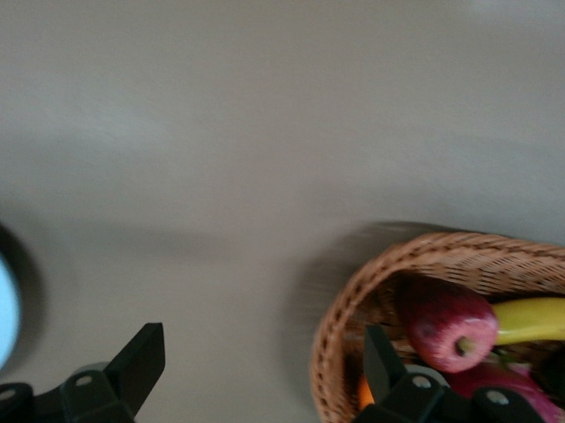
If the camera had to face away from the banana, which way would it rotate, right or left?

left

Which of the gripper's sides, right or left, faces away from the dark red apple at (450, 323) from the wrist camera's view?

left

